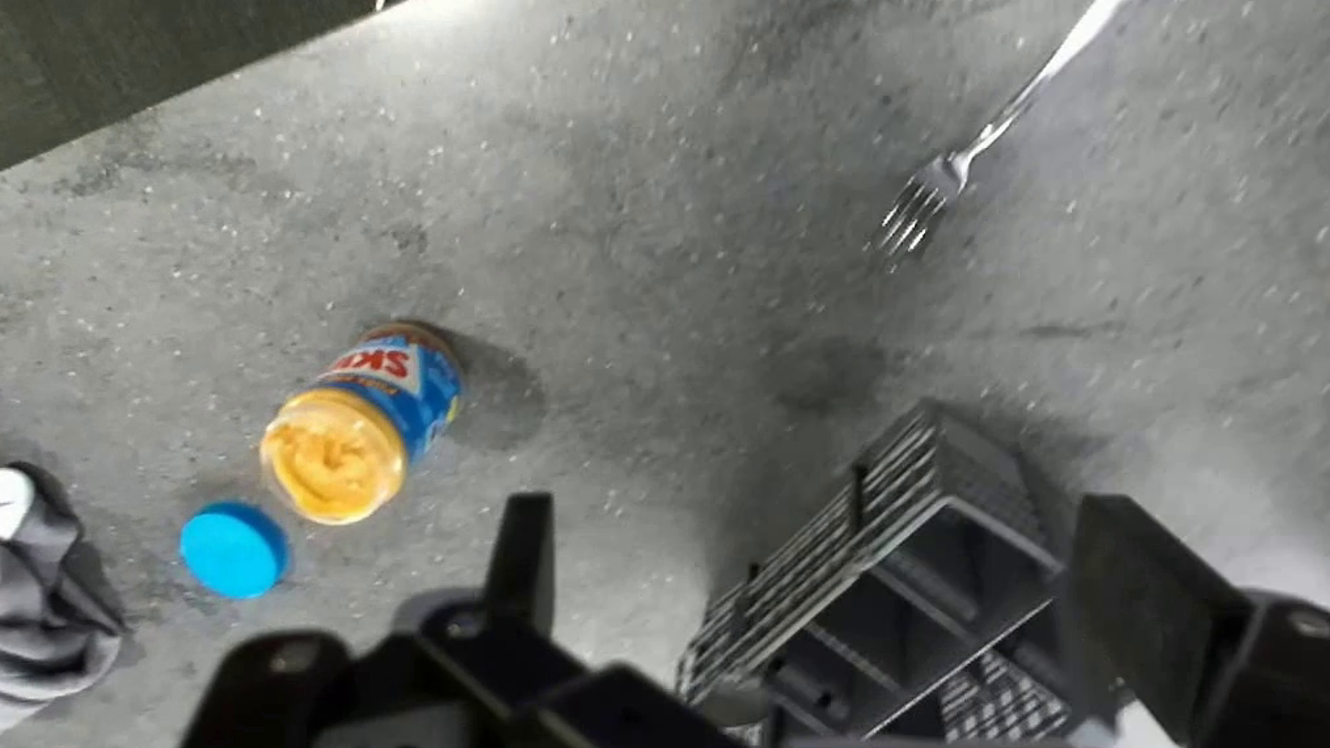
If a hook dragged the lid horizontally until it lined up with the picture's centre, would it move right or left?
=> right
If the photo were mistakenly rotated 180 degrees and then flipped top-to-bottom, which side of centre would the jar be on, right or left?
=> right
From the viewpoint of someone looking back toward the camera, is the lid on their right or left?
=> right
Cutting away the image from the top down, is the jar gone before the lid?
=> yes
